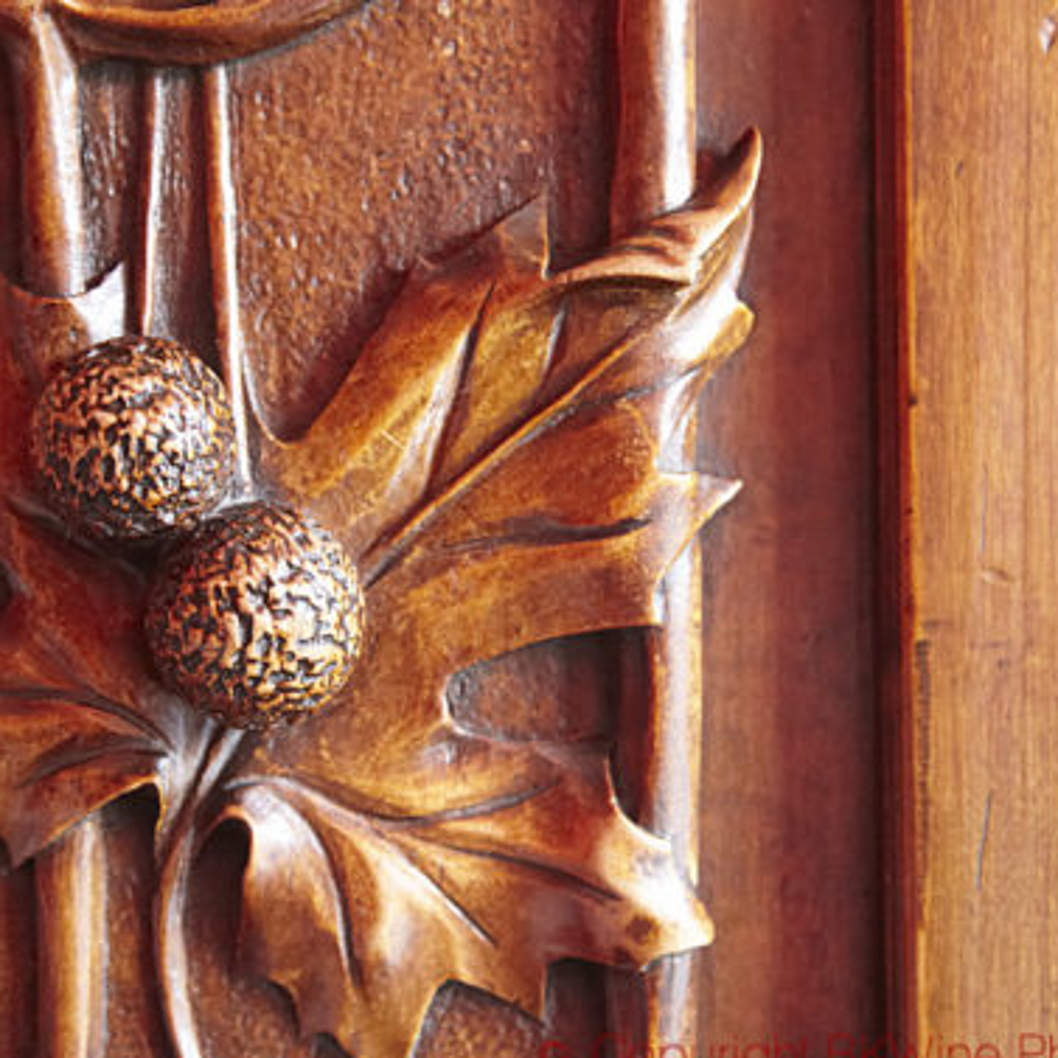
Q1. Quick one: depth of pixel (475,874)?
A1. Approximately 0.194 meters

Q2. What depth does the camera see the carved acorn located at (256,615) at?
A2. Approximately 0.174 meters

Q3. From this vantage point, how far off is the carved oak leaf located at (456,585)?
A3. Approximately 0.193 meters

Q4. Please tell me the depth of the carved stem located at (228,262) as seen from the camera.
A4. Approximately 0.196 meters

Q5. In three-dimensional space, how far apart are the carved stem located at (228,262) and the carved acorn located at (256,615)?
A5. Approximately 0.056 meters

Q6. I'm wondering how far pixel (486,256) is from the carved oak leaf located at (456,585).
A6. Approximately 0.047 meters

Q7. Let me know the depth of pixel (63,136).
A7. Approximately 0.196 meters

